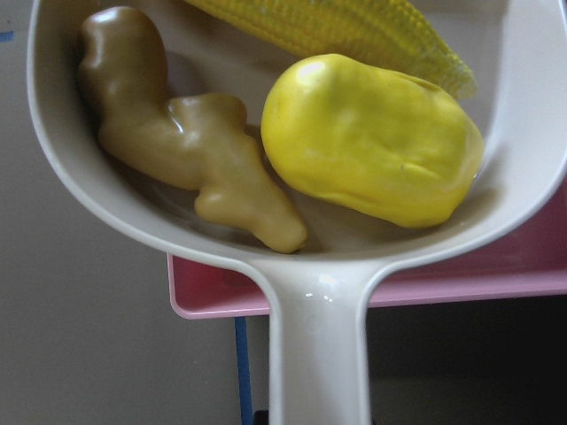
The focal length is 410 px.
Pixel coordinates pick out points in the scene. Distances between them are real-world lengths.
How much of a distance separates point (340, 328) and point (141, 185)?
0.111 metres

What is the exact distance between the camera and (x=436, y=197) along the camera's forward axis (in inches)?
6.03

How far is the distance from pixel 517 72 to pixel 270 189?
13.6cm

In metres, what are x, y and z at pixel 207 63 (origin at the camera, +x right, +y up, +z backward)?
(-0.036, 0.073, -0.197)

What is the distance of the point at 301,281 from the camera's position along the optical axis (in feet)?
0.431

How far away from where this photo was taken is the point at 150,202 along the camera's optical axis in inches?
7.16

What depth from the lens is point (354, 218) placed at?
18.3 cm

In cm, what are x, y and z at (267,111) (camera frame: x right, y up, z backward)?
(-0.6, 4.0, -15.7)

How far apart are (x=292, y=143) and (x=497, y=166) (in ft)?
0.326

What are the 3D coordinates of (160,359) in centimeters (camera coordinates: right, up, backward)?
(-11.0, -13.0, -36.9)

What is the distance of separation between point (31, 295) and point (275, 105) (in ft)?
1.141

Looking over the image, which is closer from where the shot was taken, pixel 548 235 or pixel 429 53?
pixel 429 53

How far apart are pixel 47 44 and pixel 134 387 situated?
305 mm

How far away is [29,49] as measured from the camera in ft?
0.530

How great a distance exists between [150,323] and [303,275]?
28.2cm

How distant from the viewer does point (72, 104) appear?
170mm

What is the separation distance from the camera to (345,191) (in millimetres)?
155

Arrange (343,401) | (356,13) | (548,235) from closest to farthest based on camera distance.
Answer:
(343,401) < (356,13) < (548,235)

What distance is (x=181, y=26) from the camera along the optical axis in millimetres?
197

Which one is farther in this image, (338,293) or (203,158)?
(203,158)

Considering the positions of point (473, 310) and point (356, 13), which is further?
point (473, 310)

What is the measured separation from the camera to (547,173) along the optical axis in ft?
0.521

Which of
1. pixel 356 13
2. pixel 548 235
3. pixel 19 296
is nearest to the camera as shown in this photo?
pixel 356 13
